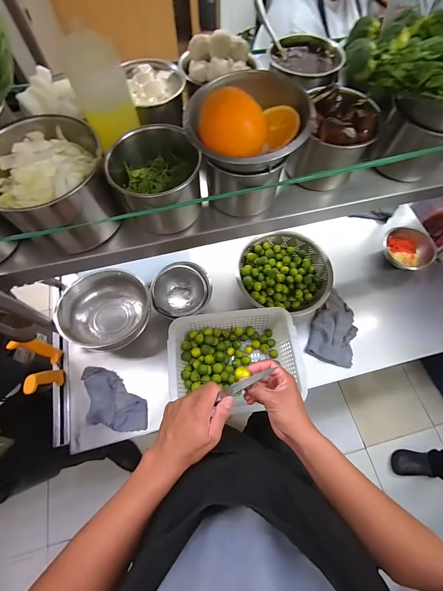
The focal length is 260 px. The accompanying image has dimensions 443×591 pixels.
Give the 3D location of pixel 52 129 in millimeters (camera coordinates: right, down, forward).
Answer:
(-226, -223, 348)

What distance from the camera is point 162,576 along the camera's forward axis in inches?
9.50

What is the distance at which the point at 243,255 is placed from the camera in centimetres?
78.5

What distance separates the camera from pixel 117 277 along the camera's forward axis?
721 millimetres

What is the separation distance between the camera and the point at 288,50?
0.443 meters

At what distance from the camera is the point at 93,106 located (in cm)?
32.6

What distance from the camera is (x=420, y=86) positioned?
1.054 ft

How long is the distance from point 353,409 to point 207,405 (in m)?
1.541

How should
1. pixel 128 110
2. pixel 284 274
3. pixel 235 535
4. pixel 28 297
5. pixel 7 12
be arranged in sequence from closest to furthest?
pixel 235 535 → pixel 128 110 → pixel 284 274 → pixel 7 12 → pixel 28 297

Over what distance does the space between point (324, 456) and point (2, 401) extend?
0.698 meters

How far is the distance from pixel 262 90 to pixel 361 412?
5.839 feet

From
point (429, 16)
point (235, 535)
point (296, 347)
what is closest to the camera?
point (235, 535)

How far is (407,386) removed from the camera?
60.34 inches

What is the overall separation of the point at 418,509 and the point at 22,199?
6.409 feet

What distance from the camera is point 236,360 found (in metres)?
0.706

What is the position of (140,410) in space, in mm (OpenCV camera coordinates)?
(-205, 291, 661)

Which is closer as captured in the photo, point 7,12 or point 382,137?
point 382,137

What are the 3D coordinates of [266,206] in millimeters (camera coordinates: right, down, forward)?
(71, -142, 416)

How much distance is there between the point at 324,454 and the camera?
395mm

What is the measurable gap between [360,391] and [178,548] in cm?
163.9

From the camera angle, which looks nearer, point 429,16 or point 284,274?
point 429,16

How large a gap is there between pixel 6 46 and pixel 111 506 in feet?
2.019

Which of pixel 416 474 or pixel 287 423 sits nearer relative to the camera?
pixel 287 423
